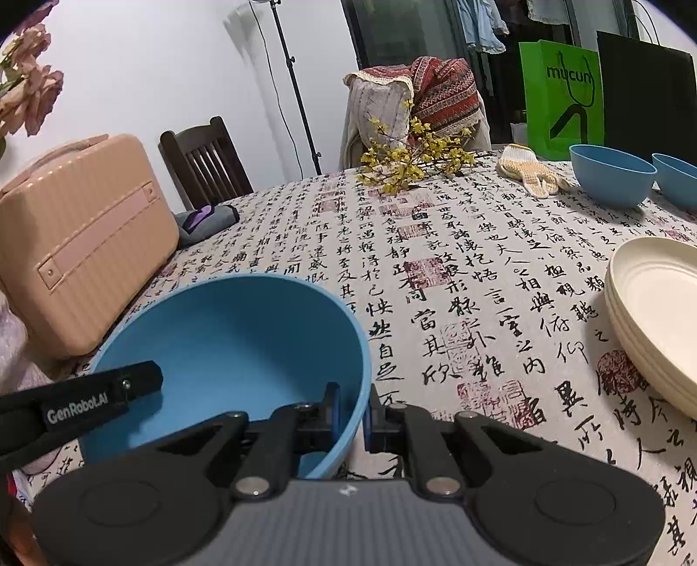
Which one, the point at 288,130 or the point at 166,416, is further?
the point at 288,130

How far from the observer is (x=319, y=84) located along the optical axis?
144.3 cm

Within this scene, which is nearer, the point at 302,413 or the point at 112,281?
the point at 302,413

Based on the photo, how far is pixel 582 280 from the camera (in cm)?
24.3

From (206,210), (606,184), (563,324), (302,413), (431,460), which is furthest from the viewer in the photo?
(206,210)

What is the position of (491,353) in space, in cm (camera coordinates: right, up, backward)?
(10.0, -2.7, -21.1)

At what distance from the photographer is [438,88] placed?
913 millimetres

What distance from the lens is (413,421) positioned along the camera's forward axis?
0.287 feet

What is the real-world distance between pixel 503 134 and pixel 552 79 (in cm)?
322.0

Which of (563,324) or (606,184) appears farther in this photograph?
(606,184)

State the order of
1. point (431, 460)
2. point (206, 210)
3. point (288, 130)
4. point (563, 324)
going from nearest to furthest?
1. point (431, 460)
2. point (563, 324)
3. point (206, 210)
4. point (288, 130)

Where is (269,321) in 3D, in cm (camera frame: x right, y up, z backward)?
(-4.5, -0.4, -18.0)

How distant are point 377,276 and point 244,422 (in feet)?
0.805

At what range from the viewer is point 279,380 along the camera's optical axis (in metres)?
0.186

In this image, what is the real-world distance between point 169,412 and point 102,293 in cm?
28.7

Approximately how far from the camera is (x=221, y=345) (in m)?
0.186

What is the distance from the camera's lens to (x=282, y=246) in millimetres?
419

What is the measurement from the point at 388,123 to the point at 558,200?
689 mm

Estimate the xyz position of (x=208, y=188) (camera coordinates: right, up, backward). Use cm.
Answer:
(-42.9, 38.5, -86.8)

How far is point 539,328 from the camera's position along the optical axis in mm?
216

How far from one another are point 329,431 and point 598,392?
7.18 inches

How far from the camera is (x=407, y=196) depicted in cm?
47.1
